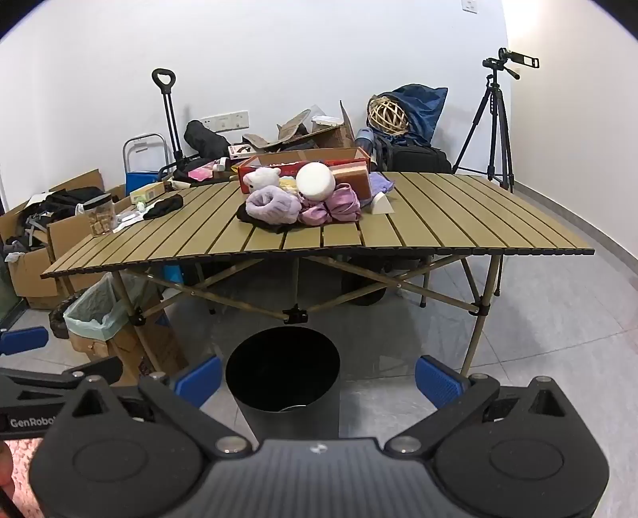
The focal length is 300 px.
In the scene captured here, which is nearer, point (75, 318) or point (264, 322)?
point (75, 318)

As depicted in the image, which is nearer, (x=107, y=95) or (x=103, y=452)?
(x=103, y=452)

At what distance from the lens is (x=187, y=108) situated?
3.918 feet

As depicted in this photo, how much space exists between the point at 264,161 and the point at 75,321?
0.729 m

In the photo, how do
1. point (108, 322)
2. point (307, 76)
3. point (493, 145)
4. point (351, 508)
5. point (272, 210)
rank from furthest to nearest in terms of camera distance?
point (307, 76) > point (493, 145) > point (108, 322) > point (272, 210) > point (351, 508)

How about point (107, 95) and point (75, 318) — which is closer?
point (75, 318)

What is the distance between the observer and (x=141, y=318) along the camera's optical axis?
1.980 feet

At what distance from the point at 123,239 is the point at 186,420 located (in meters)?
0.645

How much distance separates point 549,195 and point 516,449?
2977 mm

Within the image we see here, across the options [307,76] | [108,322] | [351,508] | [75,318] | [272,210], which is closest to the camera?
[351,508]

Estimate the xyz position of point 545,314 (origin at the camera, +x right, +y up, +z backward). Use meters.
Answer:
(0.912, -0.110, -0.946)

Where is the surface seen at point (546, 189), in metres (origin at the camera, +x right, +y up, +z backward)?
(2.085, 0.903, -2.028)

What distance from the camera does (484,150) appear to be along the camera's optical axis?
1279 millimetres

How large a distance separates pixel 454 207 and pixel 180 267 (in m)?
1.120

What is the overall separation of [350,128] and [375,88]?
36.8 cm

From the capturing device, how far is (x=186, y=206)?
2.260 ft

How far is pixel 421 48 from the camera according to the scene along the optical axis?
1.028 m

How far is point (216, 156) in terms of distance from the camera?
1197mm

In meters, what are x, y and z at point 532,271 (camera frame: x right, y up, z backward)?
(1.066, 0.082, -1.216)

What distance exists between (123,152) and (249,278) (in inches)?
41.37

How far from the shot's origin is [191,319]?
1.095 metres

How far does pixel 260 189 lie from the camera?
474 mm

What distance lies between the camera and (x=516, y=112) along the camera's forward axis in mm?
2049
